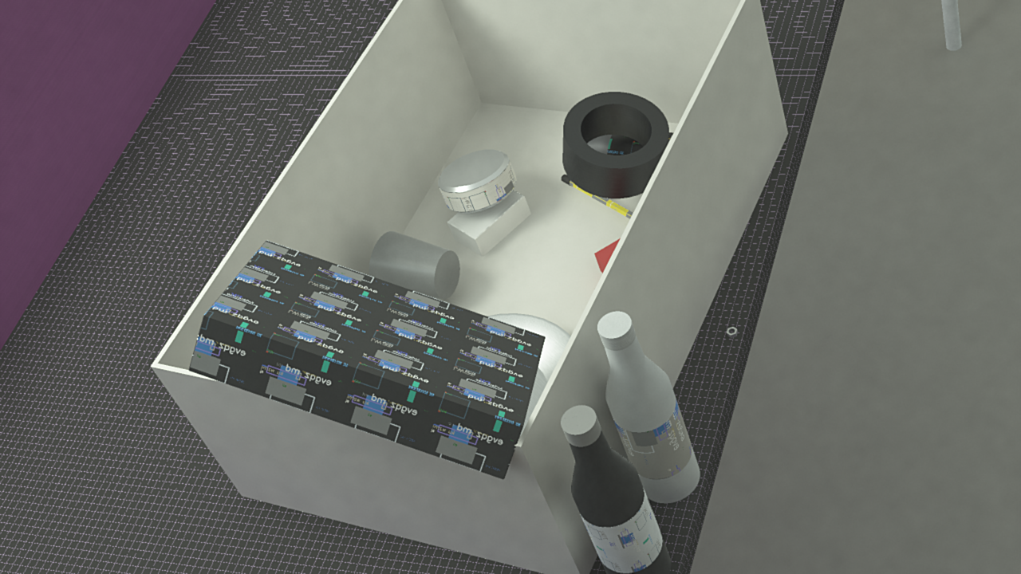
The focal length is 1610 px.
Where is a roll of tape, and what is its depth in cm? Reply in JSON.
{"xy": [613, 121], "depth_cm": 176.0}
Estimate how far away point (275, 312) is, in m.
1.379
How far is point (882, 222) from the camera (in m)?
2.778
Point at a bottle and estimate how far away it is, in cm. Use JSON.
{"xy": [647, 414], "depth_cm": 142.5}
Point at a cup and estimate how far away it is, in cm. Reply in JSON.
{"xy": [415, 265], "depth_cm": 173.4}
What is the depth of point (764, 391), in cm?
260.9
